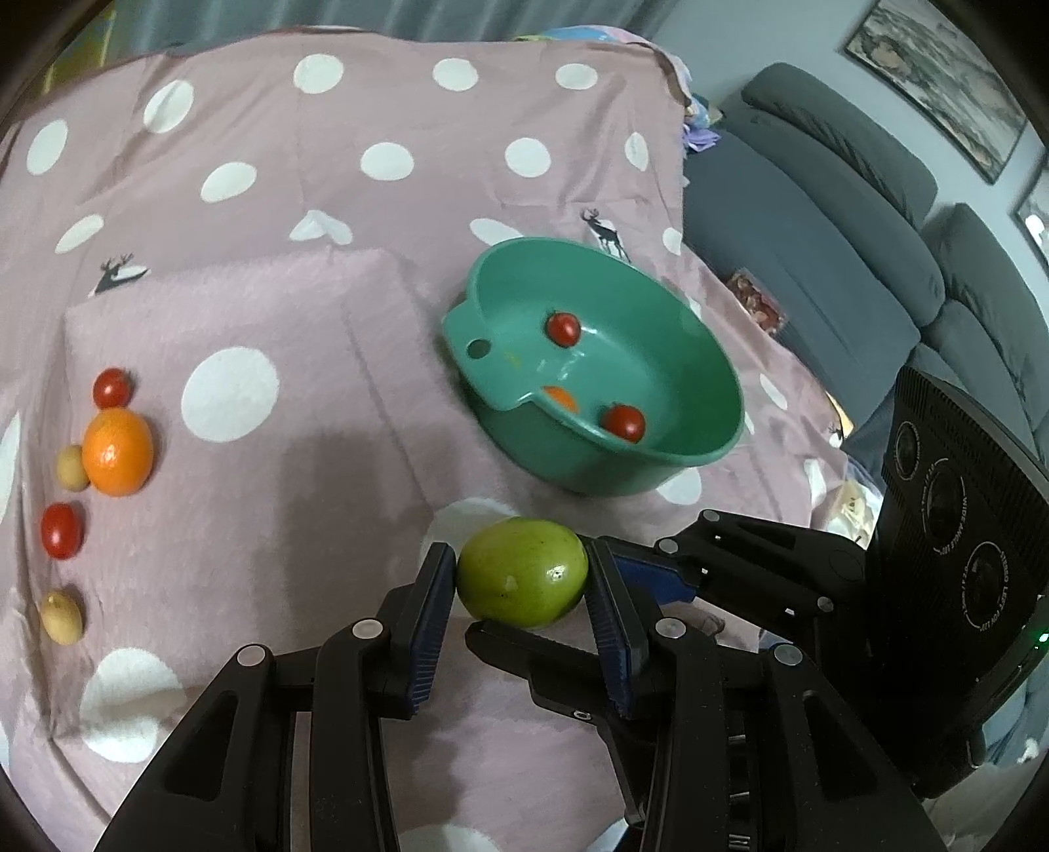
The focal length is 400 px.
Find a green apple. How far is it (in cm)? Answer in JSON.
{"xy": [520, 570], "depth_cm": 10.0}
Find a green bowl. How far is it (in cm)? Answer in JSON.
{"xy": [694, 366], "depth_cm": 30.8}
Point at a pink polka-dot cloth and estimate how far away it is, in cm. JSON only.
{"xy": [275, 196], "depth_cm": 30.6}
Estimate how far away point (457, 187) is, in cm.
43.2
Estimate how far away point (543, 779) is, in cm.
14.5
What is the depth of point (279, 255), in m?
0.23
